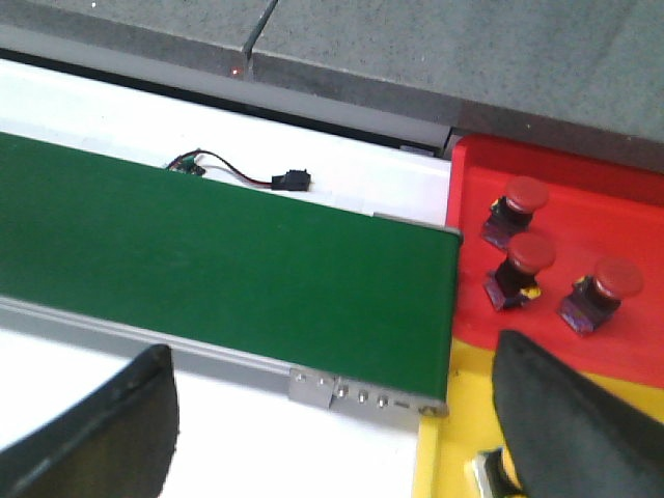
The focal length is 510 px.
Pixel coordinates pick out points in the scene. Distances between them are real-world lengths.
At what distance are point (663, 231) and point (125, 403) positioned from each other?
592 millimetres

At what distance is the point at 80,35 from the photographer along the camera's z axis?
0.547 m

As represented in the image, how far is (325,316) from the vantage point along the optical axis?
1.247 feet

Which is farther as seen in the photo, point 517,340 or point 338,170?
point 338,170

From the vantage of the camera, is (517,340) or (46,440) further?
(517,340)

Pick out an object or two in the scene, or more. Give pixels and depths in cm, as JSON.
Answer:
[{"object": "red tray", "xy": [623, 218], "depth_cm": 54.5}]

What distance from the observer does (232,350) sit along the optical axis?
360 millimetres

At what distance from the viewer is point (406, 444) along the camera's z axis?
401mm

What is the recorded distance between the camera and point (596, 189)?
557 mm

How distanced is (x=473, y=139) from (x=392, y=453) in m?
0.328

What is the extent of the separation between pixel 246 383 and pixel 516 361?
1.139ft

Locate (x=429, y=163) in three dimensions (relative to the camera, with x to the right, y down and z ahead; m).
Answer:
(0.112, -0.083, 0.573)

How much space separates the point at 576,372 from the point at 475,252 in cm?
42.5

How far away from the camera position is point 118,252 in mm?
395

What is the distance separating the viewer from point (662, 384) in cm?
40.7

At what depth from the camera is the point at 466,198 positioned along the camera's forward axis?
0.545 meters

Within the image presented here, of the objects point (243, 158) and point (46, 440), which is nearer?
point (46, 440)

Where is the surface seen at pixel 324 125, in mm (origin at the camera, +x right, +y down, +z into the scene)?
(-5, -129, 586)
